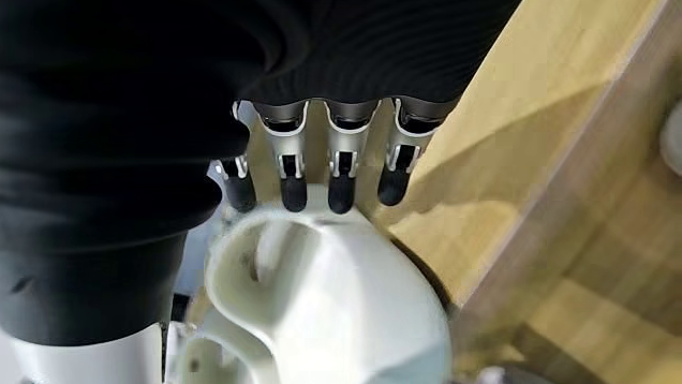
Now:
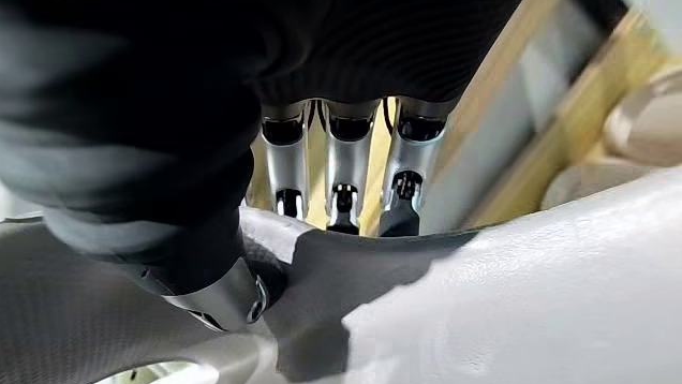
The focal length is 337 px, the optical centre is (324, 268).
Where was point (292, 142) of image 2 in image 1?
moved
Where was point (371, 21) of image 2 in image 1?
on the gripper
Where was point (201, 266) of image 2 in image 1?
on the gripper
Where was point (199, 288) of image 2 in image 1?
on the gripper
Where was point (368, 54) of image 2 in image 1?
on the gripper
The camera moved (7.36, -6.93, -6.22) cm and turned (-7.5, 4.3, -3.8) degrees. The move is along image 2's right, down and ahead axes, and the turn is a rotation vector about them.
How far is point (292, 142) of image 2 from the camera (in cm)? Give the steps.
Same point in image 1: it moved, so can't triangulate
Estimated depth: about 13.2 cm
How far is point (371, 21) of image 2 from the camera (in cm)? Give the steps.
Same point in image 1: it moves with the camera, so can't triangulate
Estimated depth: about 5.9 cm
